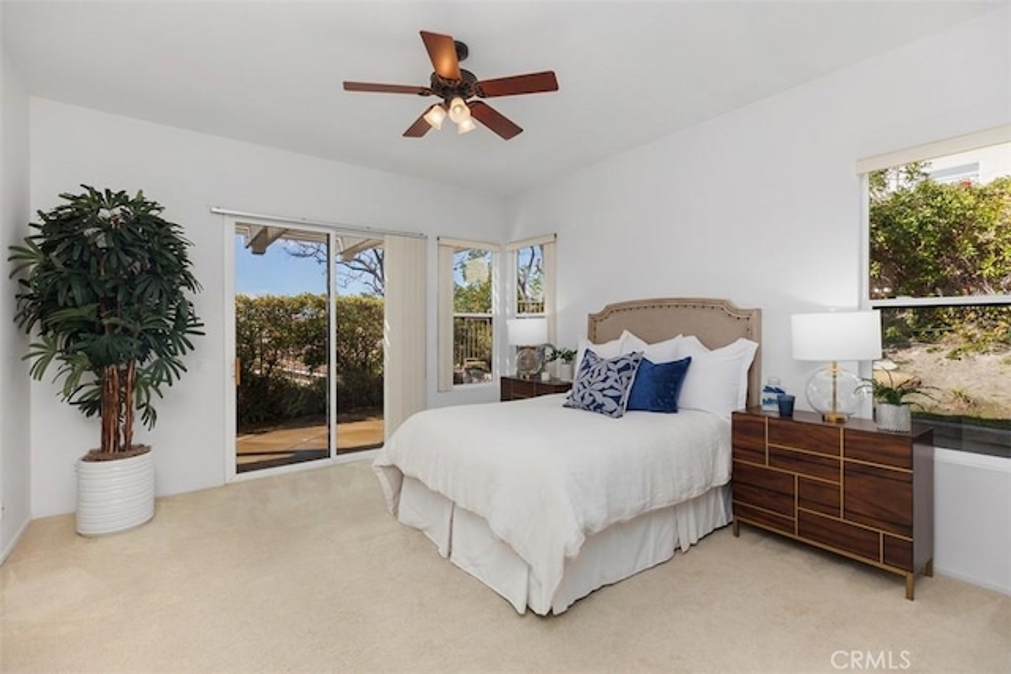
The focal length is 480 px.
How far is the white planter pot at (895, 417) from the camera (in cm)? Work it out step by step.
Edges: (875, 417), (911, 417)
True span: about 18.0 cm
Apparent span = 911 - 875 = 36 px
Depth = focal length * true span / apparent span = 480 * 18.0 / 36 = 240.0 cm
